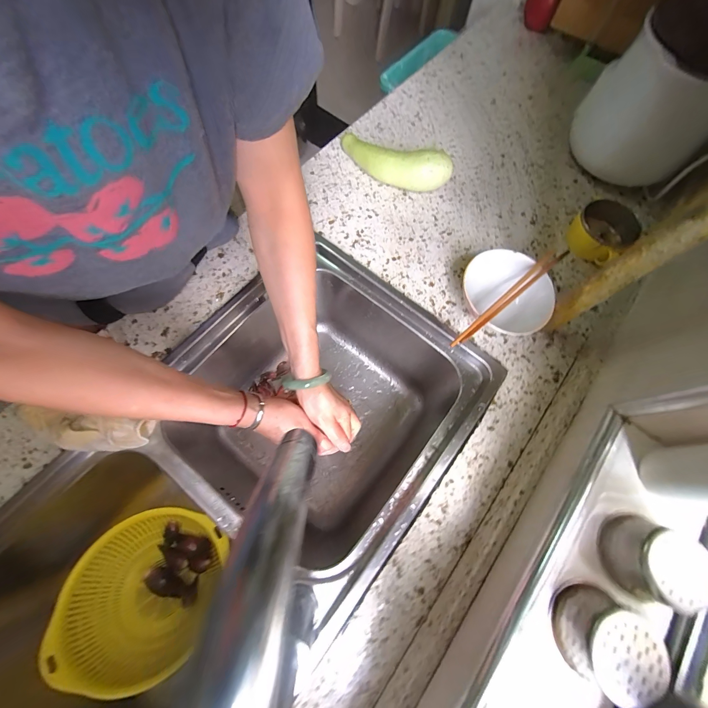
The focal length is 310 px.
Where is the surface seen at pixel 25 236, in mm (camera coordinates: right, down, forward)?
(-226, -81, 213)

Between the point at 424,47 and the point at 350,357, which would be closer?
the point at 350,357

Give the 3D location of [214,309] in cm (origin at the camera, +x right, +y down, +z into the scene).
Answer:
(-21.6, -6.9, 47.7)

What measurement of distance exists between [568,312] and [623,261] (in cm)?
9.9

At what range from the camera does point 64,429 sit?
1.255 feet

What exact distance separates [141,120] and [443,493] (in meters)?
0.470

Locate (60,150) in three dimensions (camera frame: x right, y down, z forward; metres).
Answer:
(-0.168, -0.116, 0.177)

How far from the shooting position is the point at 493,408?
450 millimetres

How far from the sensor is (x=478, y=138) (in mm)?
628

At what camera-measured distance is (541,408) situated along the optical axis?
45.0 centimetres

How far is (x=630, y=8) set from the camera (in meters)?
0.589

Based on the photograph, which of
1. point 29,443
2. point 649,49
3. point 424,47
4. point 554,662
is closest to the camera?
point 554,662

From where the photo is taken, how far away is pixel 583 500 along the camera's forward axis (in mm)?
312

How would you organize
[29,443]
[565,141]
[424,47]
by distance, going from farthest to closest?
[424,47] > [565,141] > [29,443]

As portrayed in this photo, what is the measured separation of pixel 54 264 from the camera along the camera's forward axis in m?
0.248

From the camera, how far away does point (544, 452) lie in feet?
1.298

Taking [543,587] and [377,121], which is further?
[377,121]

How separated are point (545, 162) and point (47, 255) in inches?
30.84

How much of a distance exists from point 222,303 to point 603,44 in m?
0.926

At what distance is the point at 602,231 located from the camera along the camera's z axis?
52.0cm

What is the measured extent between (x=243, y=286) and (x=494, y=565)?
1.630 ft

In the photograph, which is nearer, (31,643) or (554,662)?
(554,662)

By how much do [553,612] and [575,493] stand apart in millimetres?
110
